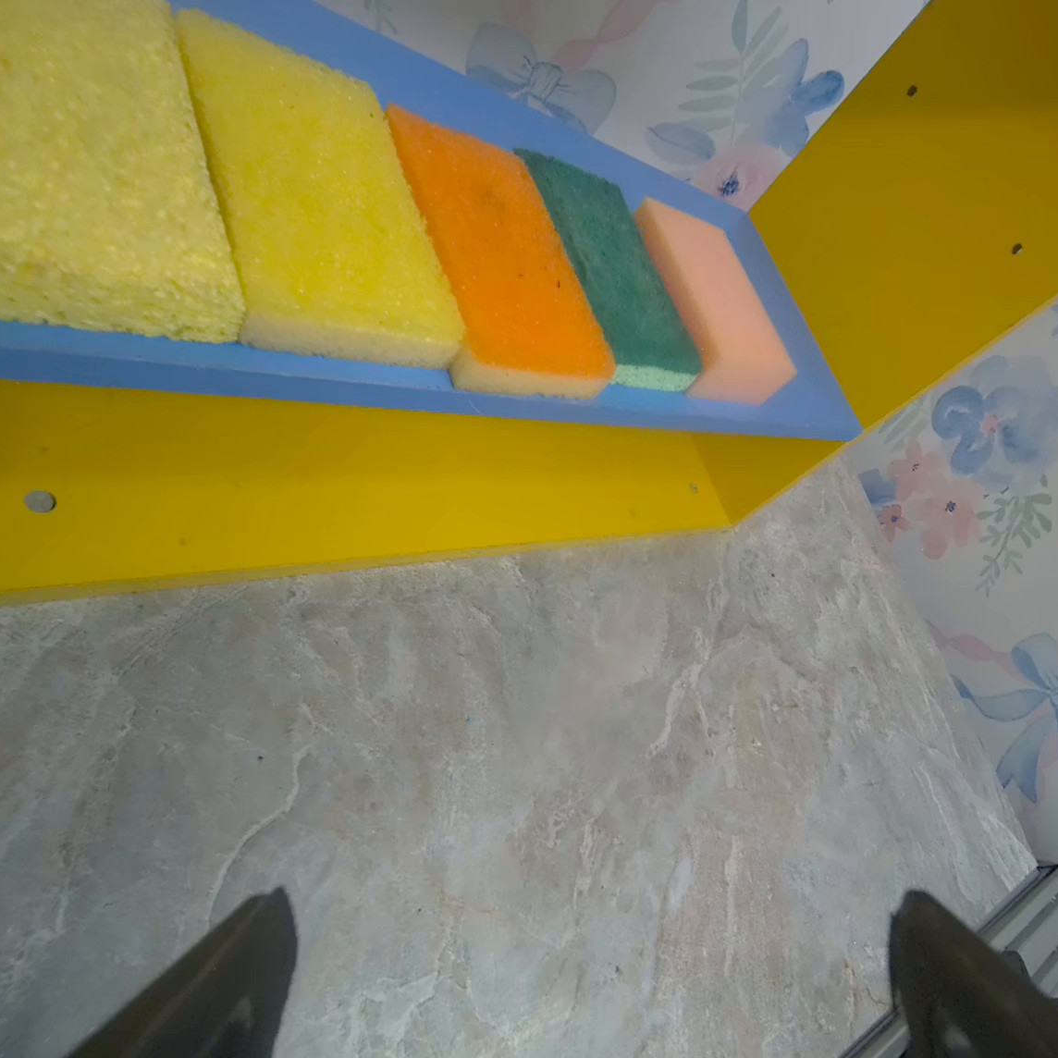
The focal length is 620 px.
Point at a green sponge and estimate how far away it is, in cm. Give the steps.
Position in the image: (657, 356)
Opposite edges: (570, 164), (666, 390)
Size in the image = √((666 - 570)² + (390 - 164)²) = 246 px
Actual size ≈ 12.0 cm
Distance from the camera = focal length × actual size / size in the image = 620 × 12.0 / 246 = 30.2 cm
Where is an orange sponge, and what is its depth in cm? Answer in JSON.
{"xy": [534, 344], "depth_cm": 23.7}
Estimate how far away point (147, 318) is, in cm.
16.6
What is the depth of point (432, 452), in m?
0.382
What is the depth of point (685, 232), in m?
0.341
